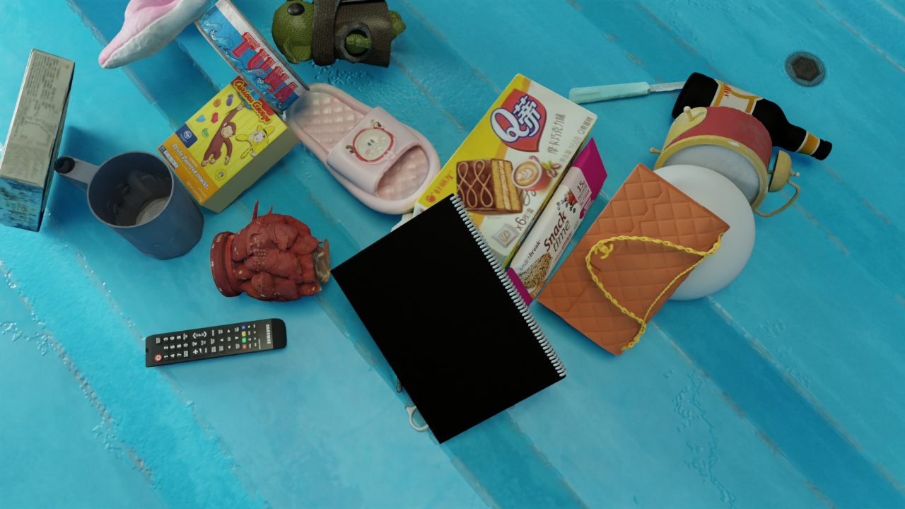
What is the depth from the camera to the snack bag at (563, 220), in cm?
72.1
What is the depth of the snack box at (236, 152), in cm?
72.9
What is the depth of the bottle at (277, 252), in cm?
68.5
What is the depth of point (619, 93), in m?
0.801
